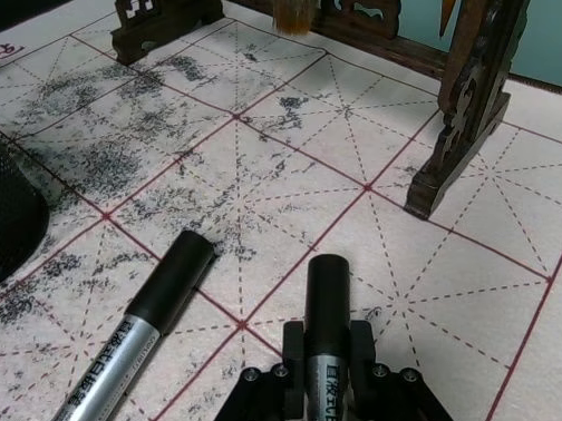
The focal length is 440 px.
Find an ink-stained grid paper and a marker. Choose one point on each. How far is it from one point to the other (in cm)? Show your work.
Ink-stained grid paper: at (272, 145), depth ≈ 27.0 cm
Marker: at (151, 313), depth ≈ 18.1 cm
Difference in the image plane ≈ 9.1 cm
Depth difference = 27.0 - 18.1 = 8.9 cm
Total distance = √(difference in the image plane² + depth difference²) = √(9.1² + 8.9²) = 12.7 cm
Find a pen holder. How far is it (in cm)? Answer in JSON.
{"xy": [0, 213], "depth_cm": 20.3}
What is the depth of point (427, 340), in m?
0.185
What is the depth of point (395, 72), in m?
0.319
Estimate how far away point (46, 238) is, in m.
0.228
